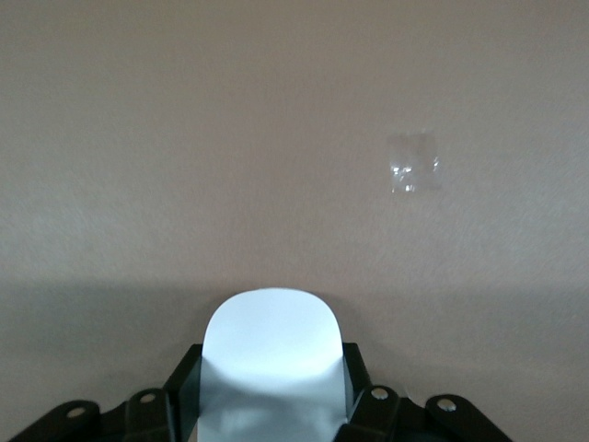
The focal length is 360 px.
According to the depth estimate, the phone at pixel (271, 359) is 14.3 cm from the camera.
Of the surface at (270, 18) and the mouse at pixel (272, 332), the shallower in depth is the mouse at pixel (272, 332).
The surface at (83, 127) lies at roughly 17.6 cm from the camera.
